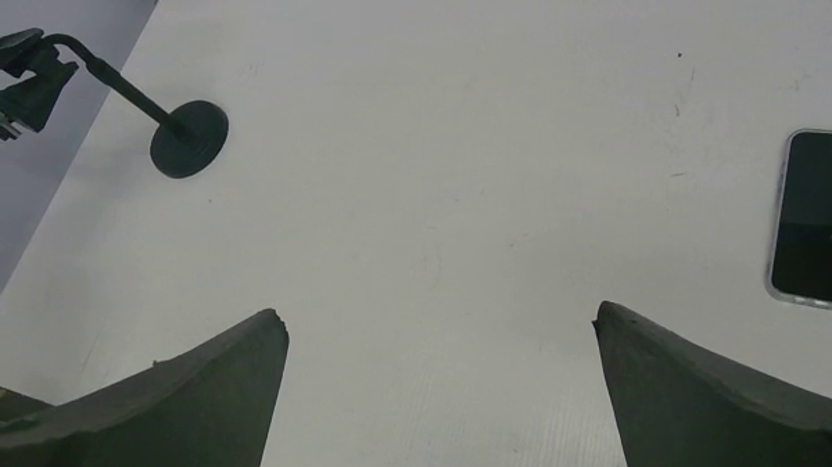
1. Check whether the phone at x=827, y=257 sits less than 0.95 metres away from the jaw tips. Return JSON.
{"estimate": true}
